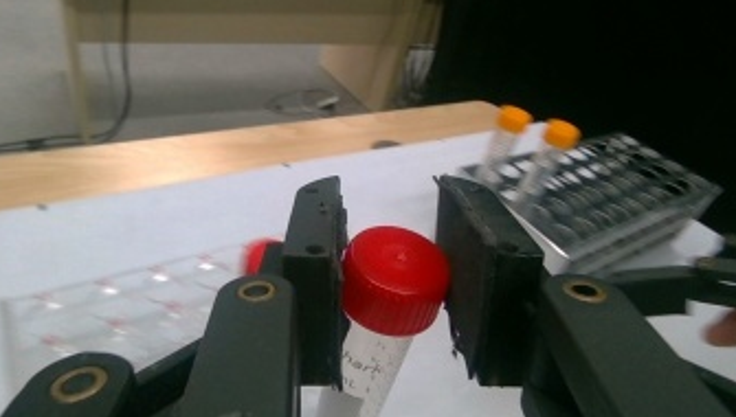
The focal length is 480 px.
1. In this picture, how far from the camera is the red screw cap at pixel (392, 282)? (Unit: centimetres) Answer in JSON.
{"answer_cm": 9.1}
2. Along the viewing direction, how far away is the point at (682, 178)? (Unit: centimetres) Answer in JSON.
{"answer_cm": 44.3}
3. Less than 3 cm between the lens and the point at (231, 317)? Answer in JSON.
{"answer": false}
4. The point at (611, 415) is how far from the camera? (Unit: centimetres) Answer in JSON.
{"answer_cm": 5.3}
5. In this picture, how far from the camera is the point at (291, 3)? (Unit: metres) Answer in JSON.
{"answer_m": 1.562}
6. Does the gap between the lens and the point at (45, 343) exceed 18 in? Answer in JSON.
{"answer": false}
